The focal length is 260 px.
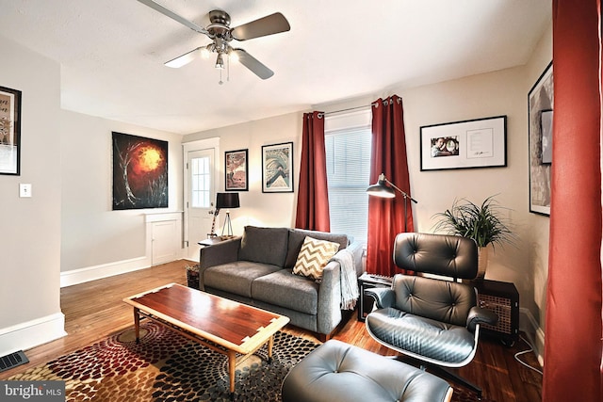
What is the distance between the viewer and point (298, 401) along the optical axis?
1.14 metres

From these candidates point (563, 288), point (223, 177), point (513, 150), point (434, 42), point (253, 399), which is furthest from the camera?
point (223, 177)

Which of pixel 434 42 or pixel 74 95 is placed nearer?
pixel 434 42

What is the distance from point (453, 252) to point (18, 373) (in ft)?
10.6

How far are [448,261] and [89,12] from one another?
2984 millimetres

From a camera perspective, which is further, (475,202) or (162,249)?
(162,249)

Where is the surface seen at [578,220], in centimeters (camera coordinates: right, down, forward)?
(108, 8, 101)

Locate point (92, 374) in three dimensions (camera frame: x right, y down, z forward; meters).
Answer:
(-1.45, 1.21, 1.80)

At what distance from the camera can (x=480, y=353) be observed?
6.70 ft

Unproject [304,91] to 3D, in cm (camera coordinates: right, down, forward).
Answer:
(4, -123, 293)

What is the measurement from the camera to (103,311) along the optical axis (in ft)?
9.21

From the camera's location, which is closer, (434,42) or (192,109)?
(434,42)

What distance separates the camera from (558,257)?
109cm

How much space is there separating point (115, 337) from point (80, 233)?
2.21 meters

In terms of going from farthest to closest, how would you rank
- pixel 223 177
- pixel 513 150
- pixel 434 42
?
pixel 223 177 > pixel 513 150 > pixel 434 42

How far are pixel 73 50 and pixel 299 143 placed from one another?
2.39m

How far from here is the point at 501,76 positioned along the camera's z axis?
2.38 metres

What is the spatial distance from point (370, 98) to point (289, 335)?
2.68 m

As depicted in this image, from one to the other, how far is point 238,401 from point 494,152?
286 centimetres

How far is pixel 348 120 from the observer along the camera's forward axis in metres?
3.20

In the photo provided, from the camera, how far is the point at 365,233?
319cm

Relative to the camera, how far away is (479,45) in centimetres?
201

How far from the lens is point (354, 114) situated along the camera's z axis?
314cm
